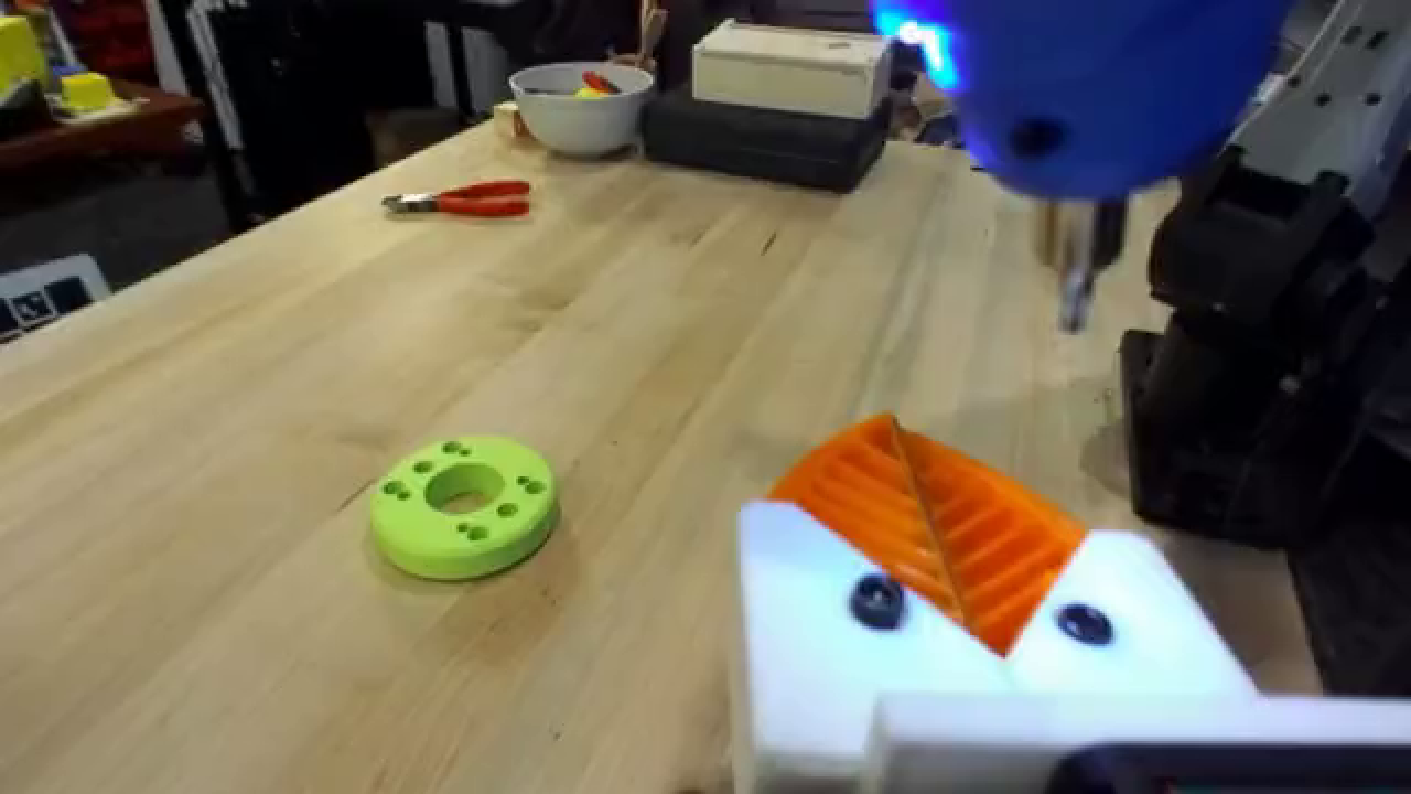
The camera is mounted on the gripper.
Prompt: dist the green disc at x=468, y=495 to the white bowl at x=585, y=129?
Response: 52.4 cm

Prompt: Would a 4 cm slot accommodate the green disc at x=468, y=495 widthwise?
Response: nope

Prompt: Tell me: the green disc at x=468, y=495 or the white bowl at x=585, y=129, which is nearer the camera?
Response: the green disc

